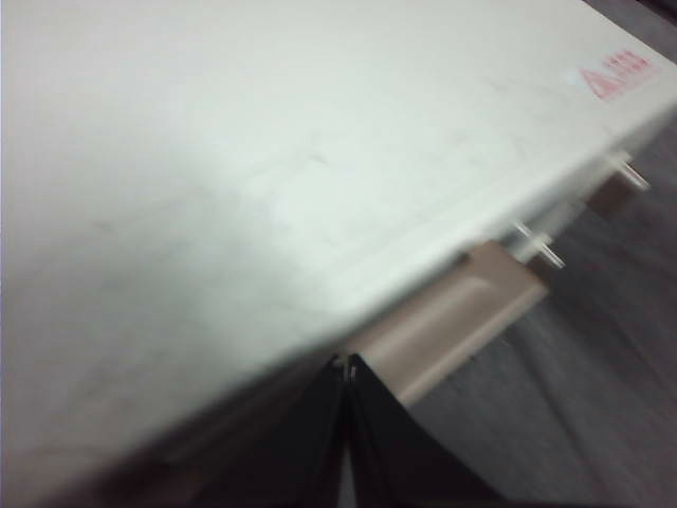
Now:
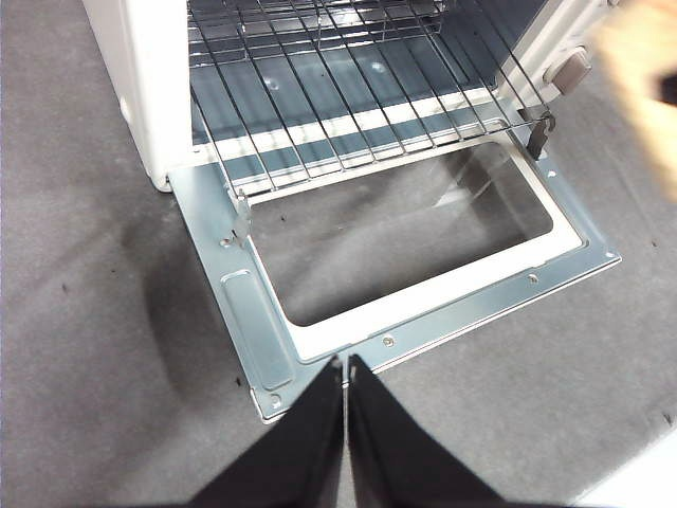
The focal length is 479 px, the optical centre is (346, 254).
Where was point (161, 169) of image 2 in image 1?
out of view
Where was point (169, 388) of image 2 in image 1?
out of view
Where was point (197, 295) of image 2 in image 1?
out of view
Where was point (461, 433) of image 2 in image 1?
out of view
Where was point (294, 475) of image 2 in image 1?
on the gripper
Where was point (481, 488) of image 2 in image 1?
on the gripper
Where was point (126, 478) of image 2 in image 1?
out of view
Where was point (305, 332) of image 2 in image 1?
out of view
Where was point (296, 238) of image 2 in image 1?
out of view
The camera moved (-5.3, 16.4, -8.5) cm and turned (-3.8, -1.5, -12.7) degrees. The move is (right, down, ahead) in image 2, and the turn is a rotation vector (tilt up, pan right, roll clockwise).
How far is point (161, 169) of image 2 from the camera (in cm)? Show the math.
Same point in image 1: out of view, so can't triangulate
Estimated depth ≈ 29.1 cm
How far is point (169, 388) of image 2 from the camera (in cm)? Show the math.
Same point in image 1: out of view, so can't triangulate
Estimated depth ≈ 28.5 cm
